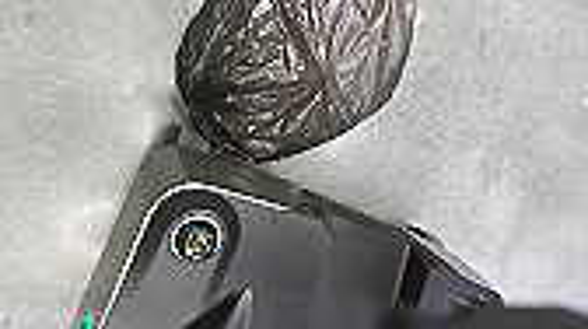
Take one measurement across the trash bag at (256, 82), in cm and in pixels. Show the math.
Real size: about 34.3 cm
Edge pixels: (176, 82), (397, 82)
Size in pixels = 397 - 176 = 221 px
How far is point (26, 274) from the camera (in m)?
0.57
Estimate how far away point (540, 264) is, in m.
1.12
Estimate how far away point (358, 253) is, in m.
0.50
